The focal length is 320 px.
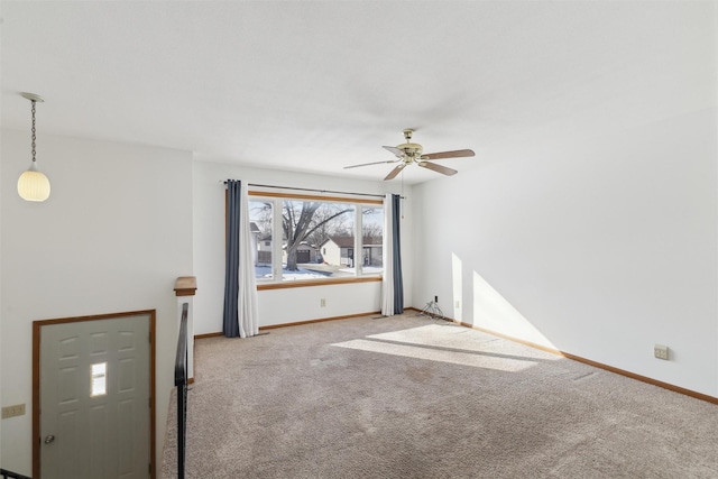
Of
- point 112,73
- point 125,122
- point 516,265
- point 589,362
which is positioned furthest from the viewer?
point 516,265

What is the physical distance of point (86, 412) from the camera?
135 inches

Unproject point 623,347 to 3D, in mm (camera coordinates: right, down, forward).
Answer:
(2730, 1113, 3340)

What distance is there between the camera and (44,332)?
3287 mm

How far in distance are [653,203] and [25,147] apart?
621 cm

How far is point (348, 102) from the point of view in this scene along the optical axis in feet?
8.63

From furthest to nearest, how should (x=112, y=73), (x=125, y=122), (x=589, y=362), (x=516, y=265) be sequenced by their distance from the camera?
(x=516, y=265), (x=589, y=362), (x=125, y=122), (x=112, y=73)

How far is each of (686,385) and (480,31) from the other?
355 cm

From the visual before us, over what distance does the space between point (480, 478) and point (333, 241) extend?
430 cm

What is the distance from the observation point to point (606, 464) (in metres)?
2.04

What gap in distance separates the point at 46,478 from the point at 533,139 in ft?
20.4

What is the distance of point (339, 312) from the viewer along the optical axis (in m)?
5.72

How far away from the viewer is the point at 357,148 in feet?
12.9

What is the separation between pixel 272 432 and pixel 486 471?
149 centimetres

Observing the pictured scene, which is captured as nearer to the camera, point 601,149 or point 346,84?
point 346,84

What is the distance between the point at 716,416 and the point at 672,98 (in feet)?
8.39

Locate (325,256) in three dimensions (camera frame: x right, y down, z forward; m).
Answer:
(-0.59, 0.30, 5.75)

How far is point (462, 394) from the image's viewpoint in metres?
2.98

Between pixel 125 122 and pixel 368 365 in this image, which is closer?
pixel 125 122

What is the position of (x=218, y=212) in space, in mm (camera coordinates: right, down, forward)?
(-2061, -394, 4730)

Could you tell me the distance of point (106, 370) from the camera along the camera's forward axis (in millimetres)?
3527

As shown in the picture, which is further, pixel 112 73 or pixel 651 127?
pixel 651 127

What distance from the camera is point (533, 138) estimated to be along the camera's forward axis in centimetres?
356
